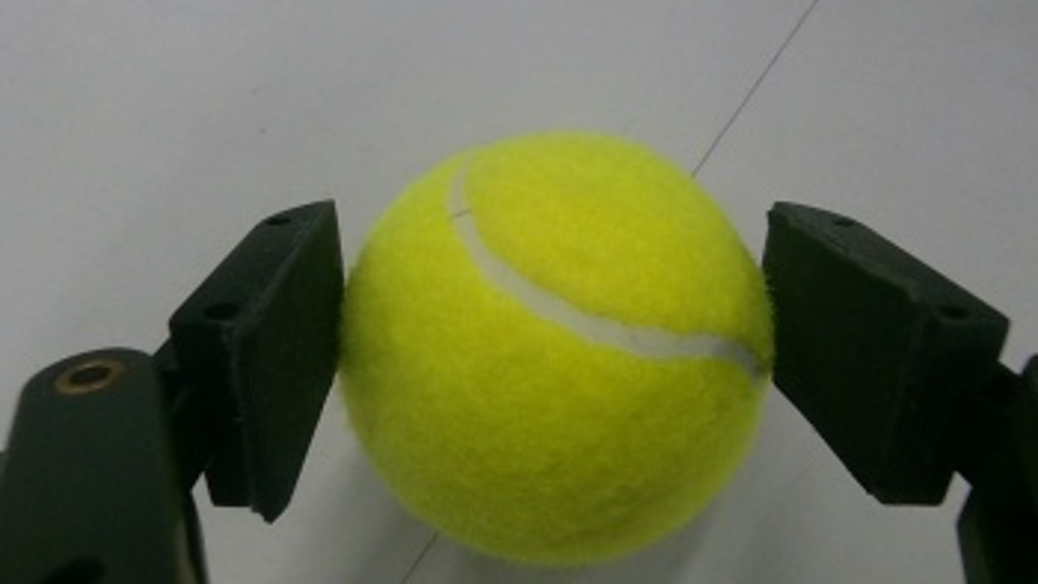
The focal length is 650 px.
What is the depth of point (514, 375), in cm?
6.5
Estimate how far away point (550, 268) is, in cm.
6.5
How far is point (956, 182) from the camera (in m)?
0.154
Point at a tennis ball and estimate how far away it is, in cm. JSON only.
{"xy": [556, 354], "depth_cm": 6.4}
